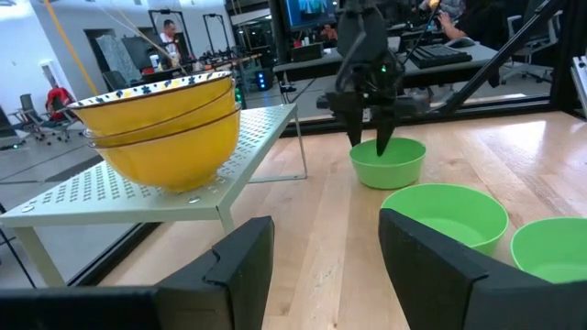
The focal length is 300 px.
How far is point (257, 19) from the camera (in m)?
4.287
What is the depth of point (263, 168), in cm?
62.2
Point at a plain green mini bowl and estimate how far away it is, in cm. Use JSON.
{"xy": [461, 212], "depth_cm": 34.0}
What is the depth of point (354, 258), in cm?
33.3
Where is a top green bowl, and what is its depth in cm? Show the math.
Pixel: (390, 170)
Endpoints: (353, 163), (422, 163)
Size in pixels = 422 - 353 = 69 px
Physical size ≈ 9.9 cm
Distance = focal length × physical size / size in pixels = 300 × 9.9 / 69 = 43.0 cm
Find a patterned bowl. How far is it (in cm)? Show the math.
Pixel: (121, 111)
Endpoints: (82, 119), (231, 87)
Size in pixels = √((231 - 82)² + (119 - 87)²) = 152 px
Physical size ≈ 10.0 cm
Distance = focal length × physical size / size in pixels = 300 × 10.0 / 152 = 19.7 cm
